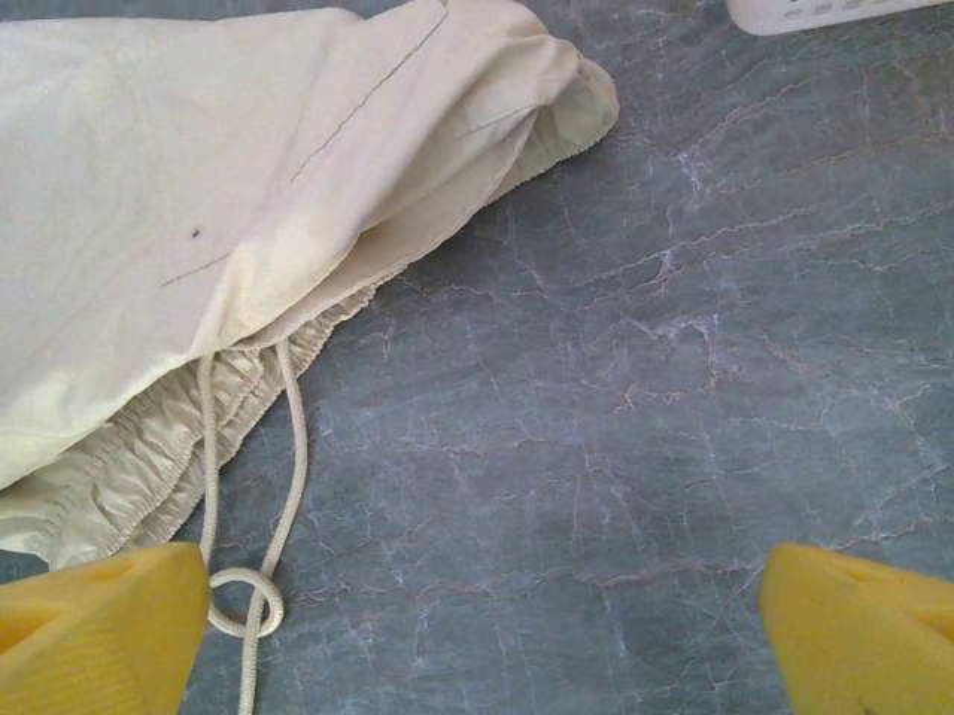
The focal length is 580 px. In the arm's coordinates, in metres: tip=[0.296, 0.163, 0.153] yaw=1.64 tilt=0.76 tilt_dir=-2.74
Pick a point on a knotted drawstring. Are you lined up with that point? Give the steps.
Knotted drawstring: at (246, 598)
Where the gripper would land, going straight down: (591, 531)
Gap right in the image ~ -0.150 m
Gap up in the image ~ -0.031 m
Image right, in the arm's axes = (cos(yaw), sin(yaw)) = (cos(1.64), sin(1.64)) = (-0.069, 0.998)
Image up, in the arm's axes = (-sin(yaw), cos(yaw)) = (-0.998, -0.069)
Move = gap right * image right + gap up * image up = -0.150 * (-0.069, 0.998) + (-0.031) * (-0.998, -0.069) = (0.041, -0.148) m
Goal = tip + move = (0.296, 0.163) + (0.041, -0.148) = (0.337, 0.015) m
Length of the move = sqrt(0.041**2 + (-0.148)**2) = 0.154 m
Lined up (within 0.02 m)? 0.154 >= 0.02, so no
